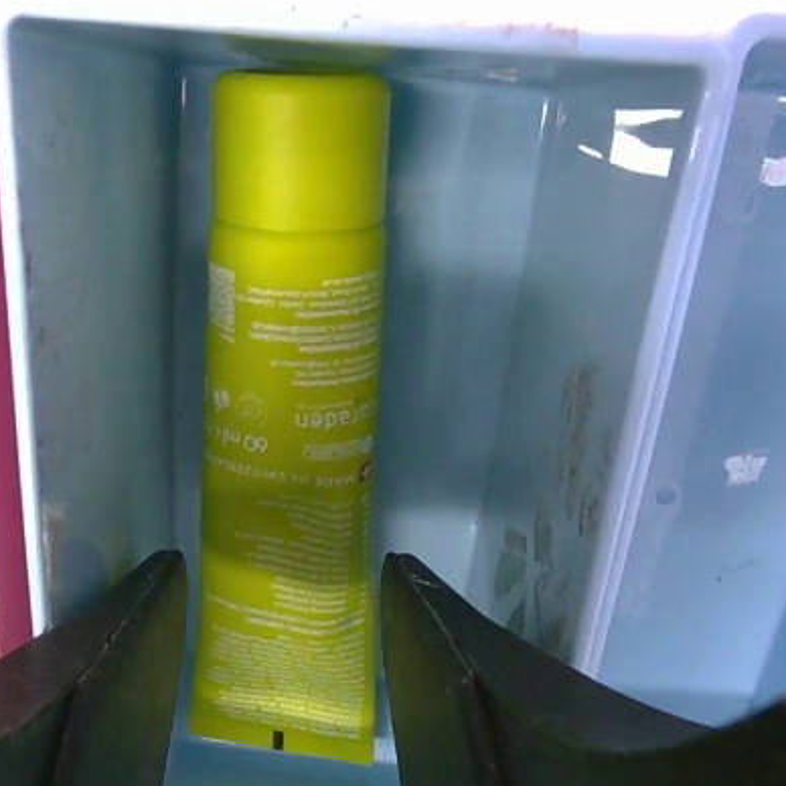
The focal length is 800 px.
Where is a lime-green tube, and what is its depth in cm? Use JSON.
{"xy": [296, 238], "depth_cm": 12.5}
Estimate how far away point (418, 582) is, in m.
0.123
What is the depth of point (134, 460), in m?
0.144
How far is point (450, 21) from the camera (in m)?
0.083
